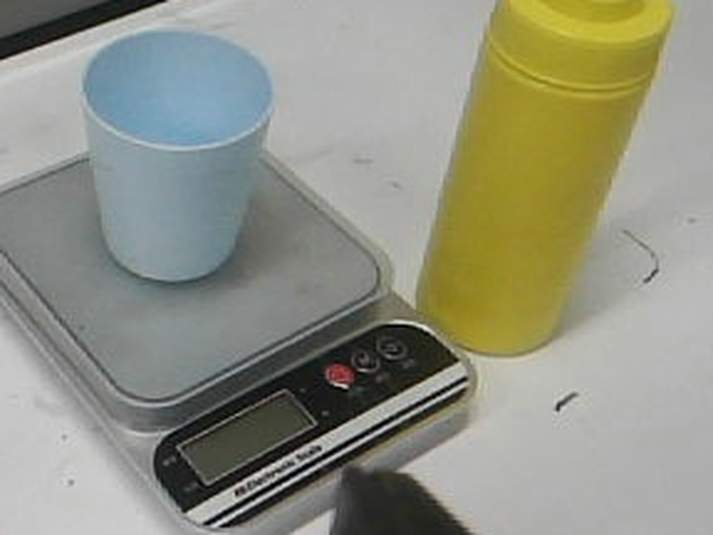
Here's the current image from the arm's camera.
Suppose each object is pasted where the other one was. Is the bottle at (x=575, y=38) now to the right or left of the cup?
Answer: left
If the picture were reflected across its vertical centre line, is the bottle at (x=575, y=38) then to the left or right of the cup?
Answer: left
